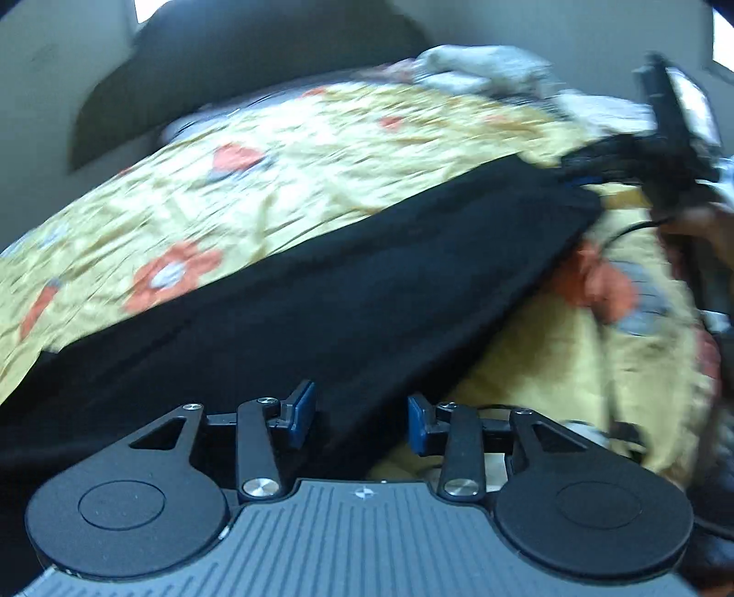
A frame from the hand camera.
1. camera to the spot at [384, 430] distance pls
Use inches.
approx. 6 inches
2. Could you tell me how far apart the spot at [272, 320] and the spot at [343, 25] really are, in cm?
approx. 181 centimeters
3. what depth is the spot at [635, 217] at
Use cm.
approx. 28 centimeters
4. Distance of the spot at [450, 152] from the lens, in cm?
approx. 40 centimeters
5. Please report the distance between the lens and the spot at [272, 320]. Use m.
approx. 0.20 meters
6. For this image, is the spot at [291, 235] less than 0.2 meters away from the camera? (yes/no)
no
